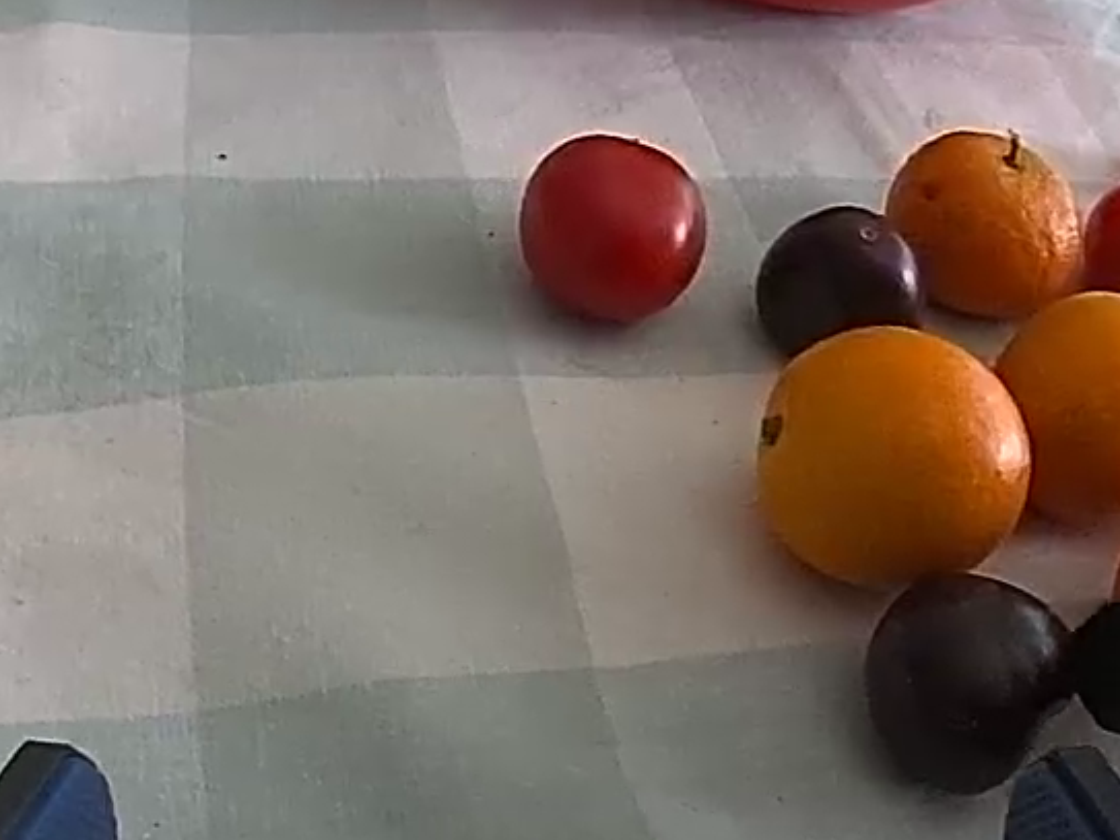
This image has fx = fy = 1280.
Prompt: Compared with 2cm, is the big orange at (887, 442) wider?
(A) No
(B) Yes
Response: B

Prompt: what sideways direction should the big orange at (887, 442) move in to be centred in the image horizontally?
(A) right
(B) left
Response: B

